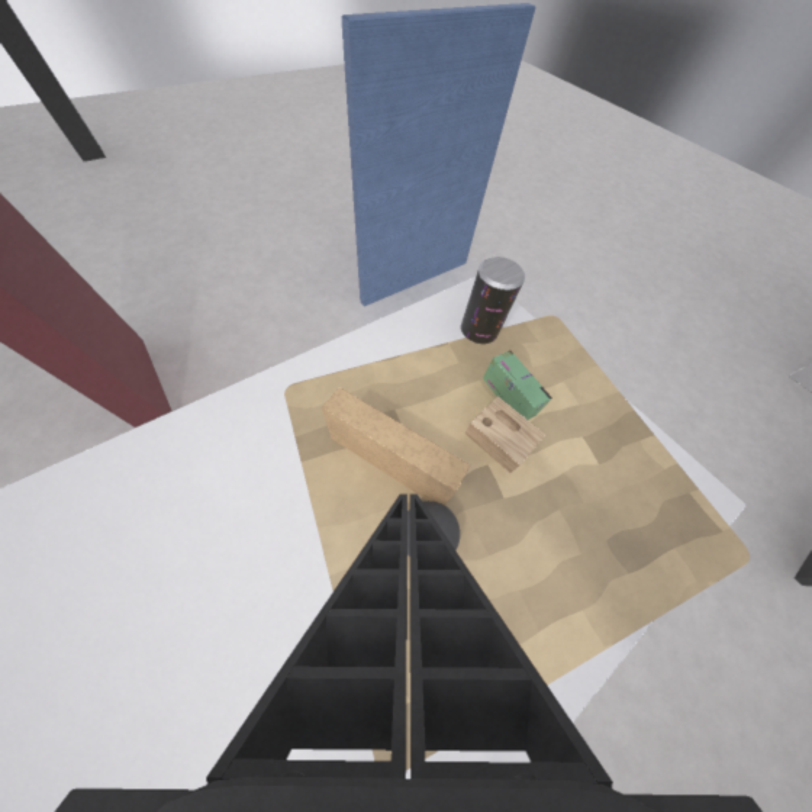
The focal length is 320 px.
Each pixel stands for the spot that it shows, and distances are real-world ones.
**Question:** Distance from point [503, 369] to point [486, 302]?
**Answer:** 0.10 metres.

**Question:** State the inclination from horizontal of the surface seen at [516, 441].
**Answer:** 0 deg.

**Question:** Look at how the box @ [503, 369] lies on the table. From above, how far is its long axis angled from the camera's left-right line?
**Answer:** 61 deg.

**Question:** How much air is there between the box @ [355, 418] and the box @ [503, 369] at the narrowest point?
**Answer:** 0.14 metres.

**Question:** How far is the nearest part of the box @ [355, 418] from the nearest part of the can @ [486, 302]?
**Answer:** 0.23 metres.

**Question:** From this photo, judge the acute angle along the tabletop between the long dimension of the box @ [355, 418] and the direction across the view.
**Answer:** 32 deg.

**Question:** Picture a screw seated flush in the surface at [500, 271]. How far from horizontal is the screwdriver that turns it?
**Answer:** 90 deg.

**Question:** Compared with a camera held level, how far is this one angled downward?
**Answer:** 60 deg.

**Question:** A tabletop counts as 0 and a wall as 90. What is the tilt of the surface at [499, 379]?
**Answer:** 89 deg.

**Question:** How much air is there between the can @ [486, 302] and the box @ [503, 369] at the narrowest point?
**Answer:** 0.05 metres.

